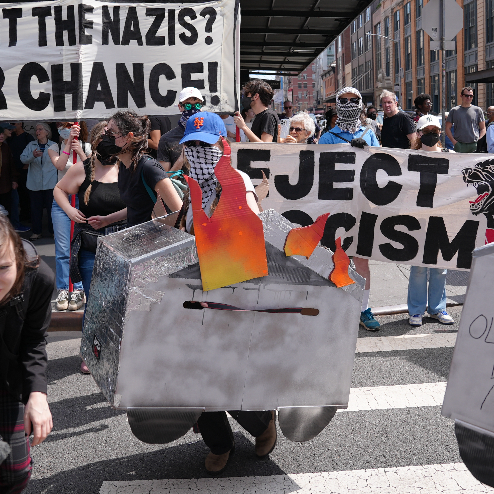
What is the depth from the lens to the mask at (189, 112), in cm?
445.0
